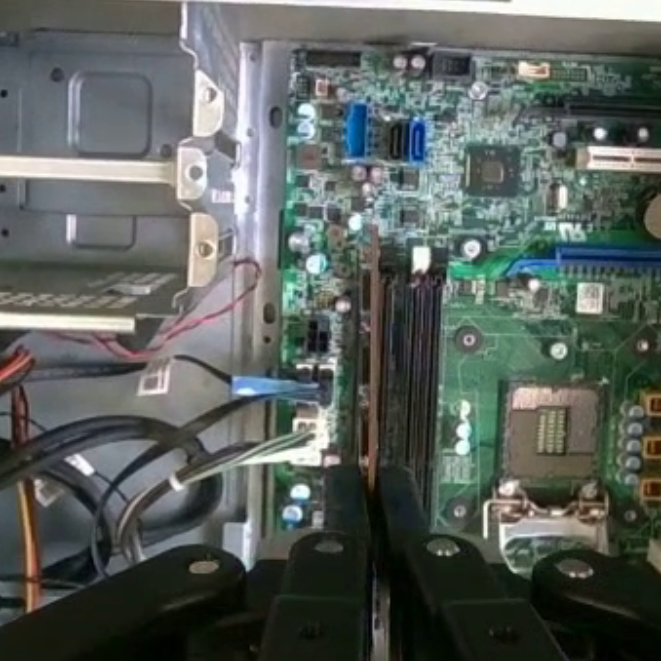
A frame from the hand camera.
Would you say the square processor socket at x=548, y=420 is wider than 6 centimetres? No.
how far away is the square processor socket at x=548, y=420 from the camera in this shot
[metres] ~0.330 metres.
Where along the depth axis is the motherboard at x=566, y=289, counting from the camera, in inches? ~12.9 inches.
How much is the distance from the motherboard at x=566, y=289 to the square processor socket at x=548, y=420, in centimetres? ~5.7 centimetres.
